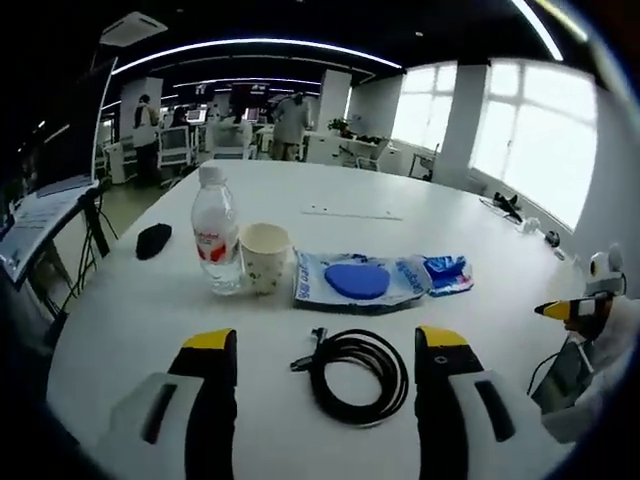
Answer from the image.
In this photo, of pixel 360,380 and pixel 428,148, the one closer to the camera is pixel 360,380.
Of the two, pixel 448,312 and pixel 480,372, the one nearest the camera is pixel 480,372.
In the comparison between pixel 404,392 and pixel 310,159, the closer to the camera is pixel 404,392.
